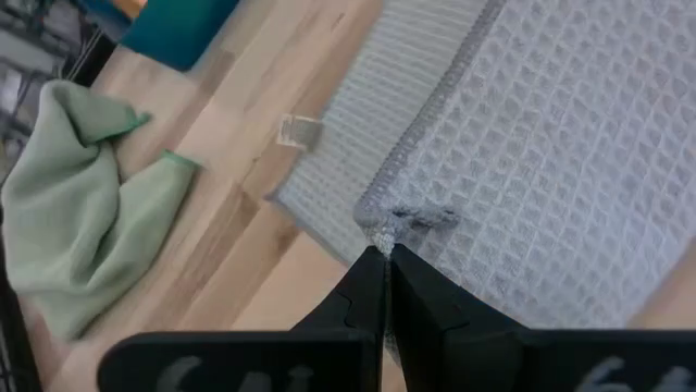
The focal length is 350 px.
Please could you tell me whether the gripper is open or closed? The gripper is closed.
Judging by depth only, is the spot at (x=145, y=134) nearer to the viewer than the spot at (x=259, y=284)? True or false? false
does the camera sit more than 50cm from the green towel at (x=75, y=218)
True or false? false
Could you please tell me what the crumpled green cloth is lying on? The crumpled green cloth is lying on a wooden surface.
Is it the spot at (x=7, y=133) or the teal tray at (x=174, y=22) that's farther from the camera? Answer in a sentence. My answer is the spot at (x=7, y=133).
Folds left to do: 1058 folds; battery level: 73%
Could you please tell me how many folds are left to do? 1058 folds
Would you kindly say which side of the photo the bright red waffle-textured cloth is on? The waffle-textured cloth is on the right side, but it is pale greyish lavender rather than bright red.
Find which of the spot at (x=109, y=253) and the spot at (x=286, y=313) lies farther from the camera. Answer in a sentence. The spot at (x=109, y=253) is further.
